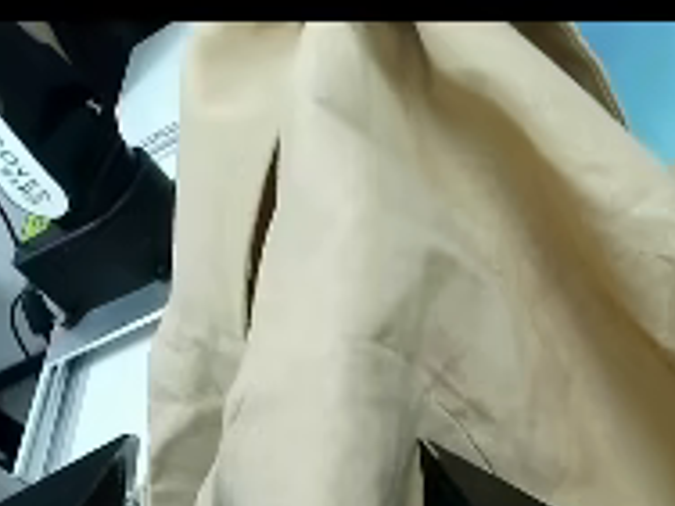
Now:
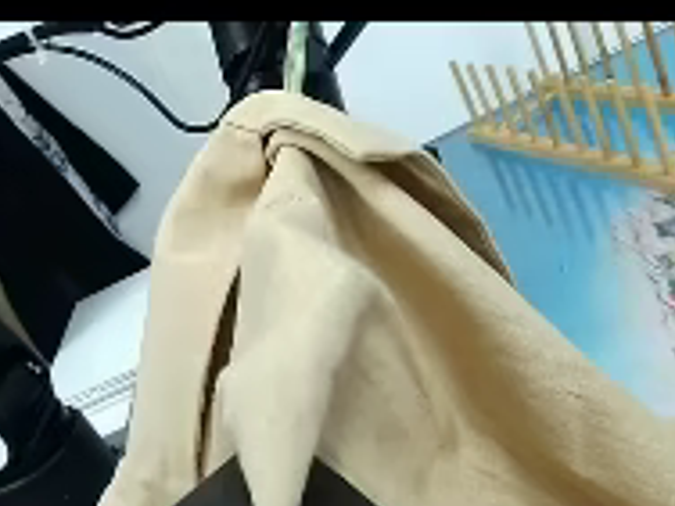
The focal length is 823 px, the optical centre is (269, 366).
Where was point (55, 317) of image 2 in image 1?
[112, 64]
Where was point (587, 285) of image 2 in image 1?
out of view
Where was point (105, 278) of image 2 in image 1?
[161, 16]
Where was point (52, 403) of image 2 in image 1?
[116, 144]
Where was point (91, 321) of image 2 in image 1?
[148, 67]
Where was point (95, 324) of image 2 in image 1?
[152, 71]
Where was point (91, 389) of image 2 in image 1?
[155, 134]
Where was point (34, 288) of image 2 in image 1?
[86, 32]
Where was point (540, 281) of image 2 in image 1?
out of view
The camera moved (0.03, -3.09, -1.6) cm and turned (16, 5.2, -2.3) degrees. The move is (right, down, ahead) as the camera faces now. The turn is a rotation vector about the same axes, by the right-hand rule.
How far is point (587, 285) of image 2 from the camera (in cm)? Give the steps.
In image 1: out of view, so can't triangulate
Estimated depth ≈ 65.5 cm
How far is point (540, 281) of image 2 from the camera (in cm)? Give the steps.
In image 1: out of view, so can't triangulate
Estimated depth ≈ 69.2 cm
